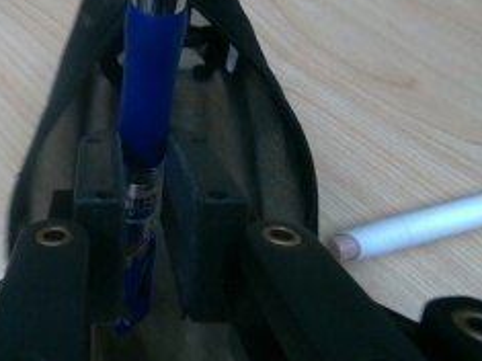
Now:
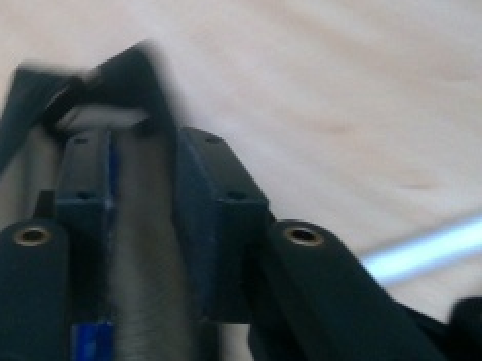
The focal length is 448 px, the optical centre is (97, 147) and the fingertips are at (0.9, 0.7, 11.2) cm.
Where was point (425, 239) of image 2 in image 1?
out of view
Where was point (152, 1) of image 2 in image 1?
out of view
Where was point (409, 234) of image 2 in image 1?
[475, 192]
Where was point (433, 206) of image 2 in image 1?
out of view
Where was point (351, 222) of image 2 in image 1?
[415, 178]
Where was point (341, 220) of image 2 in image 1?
[404, 175]
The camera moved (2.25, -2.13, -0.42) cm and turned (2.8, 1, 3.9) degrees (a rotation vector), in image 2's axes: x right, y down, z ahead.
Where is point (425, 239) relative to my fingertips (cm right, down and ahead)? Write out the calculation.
In image 1: out of view, so can't triangulate
Estimated depth ≈ 19.3 cm
Right of the camera ≈ 14.3 cm
Down from the camera ≈ 4.0 cm
From the fingertips = (right, down, depth) − fingertips = (14.3, 4.0, 19.3) − (0.9, 0.7, 11.2) = (13.4, 3.3, 8.1) cm
If I closed now, would that point be between the fingertips? no
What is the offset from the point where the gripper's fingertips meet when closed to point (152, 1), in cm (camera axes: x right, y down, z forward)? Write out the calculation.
In image 1: out of view, so can't triangulate
Estimated depth ≈ 28.2 cm
Right of the camera = (x − centre x) × depth / focal length = (152 − 97) × 28.2 / 448 = 3.5 cm
Down from the camera = (y − centre y) × depth / focal length = (1 − 147) × 28.2 / 448 = -9.2 cm
From the fingertips = (right, down, depth) − fingertips = (3.5, -9.2, 28.2) − (0.9, 0.7, 11.2) = (2.6, -9.9, 17.0) cm
If I closed now, would that point be between the fingertips? no
